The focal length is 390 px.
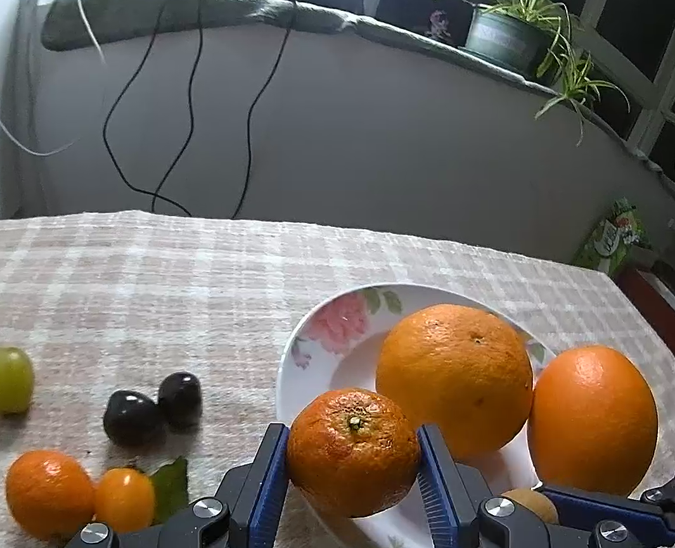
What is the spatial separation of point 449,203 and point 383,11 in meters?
0.834

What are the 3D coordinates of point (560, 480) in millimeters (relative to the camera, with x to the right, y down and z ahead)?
(91, 80, 122)

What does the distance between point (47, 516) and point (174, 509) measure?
0.051 meters

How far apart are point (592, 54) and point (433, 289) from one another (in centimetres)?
174.0

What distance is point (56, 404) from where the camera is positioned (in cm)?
14.2

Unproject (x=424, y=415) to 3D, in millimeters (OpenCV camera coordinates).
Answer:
(33, 54, 140)

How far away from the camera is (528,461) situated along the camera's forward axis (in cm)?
17.1

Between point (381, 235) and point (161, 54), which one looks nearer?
point (381, 235)

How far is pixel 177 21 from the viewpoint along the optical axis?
38.9 centimetres

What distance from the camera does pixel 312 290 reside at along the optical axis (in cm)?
25.5

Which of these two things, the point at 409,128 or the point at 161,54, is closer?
the point at 161,54

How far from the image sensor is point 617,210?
0.757m

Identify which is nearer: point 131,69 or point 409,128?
point 131,69

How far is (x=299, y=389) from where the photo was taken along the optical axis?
153 millimetres

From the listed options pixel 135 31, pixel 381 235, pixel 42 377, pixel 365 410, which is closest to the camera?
pixel 365 410

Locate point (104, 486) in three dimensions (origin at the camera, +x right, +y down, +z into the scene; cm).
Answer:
(-8.5, 7.2, 10.5)

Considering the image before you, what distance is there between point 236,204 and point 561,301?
0.470m

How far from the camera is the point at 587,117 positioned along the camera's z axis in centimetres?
61.5

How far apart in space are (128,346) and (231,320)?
0.061m

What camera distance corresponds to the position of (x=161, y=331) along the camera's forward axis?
0.195 metres

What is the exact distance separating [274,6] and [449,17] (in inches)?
36.79

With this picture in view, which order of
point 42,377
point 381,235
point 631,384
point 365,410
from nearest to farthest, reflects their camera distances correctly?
point 365,410
point 631,384
point 42,377
point 381,235

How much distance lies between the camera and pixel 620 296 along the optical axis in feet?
1.333
